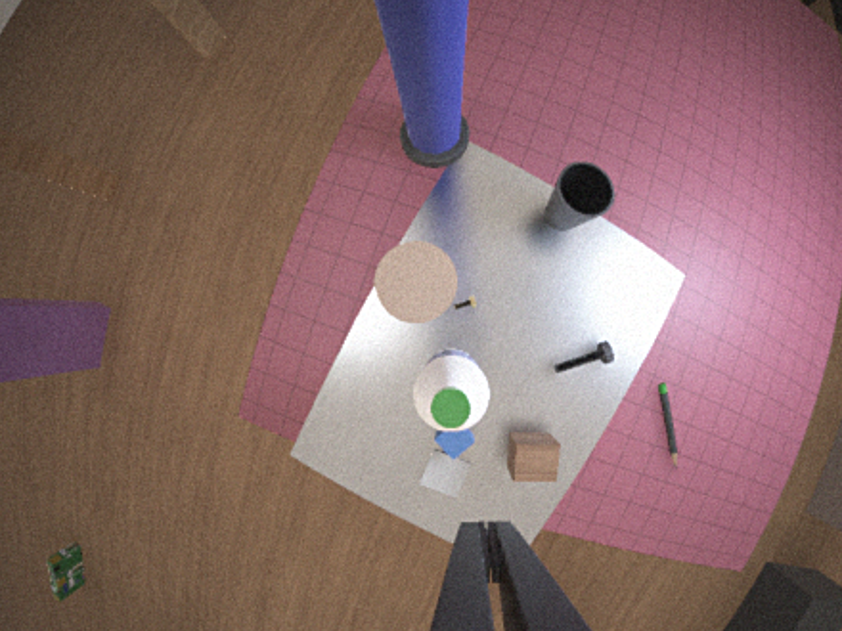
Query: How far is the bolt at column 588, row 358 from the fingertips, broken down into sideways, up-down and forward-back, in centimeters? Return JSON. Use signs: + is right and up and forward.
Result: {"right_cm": 15.2, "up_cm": 4.3, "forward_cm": 35.7}
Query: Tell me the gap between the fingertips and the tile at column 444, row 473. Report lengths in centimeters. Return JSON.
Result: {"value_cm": 38.7}
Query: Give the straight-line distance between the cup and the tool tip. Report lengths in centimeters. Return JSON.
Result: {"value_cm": 43.6}
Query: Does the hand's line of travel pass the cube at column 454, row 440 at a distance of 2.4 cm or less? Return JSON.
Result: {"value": false}
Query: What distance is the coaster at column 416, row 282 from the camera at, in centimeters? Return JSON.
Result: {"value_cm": 49.2}
